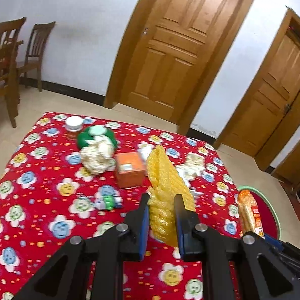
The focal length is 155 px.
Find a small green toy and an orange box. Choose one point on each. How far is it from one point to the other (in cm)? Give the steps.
Small green toy: at (106, 202), depth ≈ 22.4 cm
Orange box: at (130, 172), depth ≈ 24.6 cm
Difference across the image ≈ 5.8 cm
Depth difference = 24.6 − 22.4 = 2.2 cm
Straight-line distance = √(difference across the image² + depth difference²) = √(5.8² + 2.2²) = 6.2 cm
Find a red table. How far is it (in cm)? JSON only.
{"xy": [34, 198], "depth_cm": 18.1}
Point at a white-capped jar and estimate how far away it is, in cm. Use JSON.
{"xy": [73, 125], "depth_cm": 28.9}
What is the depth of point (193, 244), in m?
0.07
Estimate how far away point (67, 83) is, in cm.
138.9
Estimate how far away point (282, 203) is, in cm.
153.4
